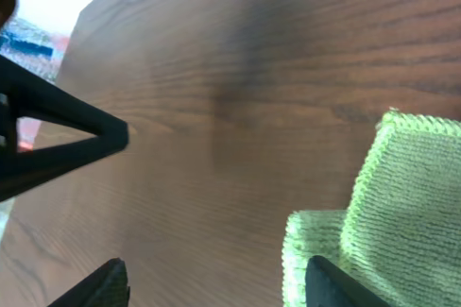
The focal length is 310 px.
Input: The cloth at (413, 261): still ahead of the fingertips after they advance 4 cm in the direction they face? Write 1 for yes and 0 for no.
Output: 0
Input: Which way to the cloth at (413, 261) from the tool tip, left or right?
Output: Right
